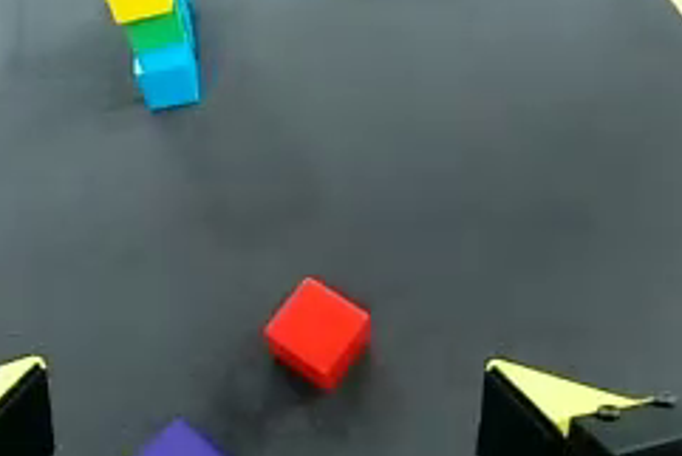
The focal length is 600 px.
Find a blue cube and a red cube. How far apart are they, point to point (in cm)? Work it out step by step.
Blue cube: pixel (162, 69), depth ≈ 31.9 cm
Red cube: pixel (321, 329), depth ≈ 22.5 cm
Difference across the image ≈ 13.8 cm
Depth difference = 31.9 - 22.5 = 9.4 cm
Total distance = √(difference across the image² + depth difference²) = √(13.8² + 9.4²) = 16.7 cm
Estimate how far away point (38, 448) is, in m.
0.095
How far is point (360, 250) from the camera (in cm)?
27.2
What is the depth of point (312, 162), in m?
0.305
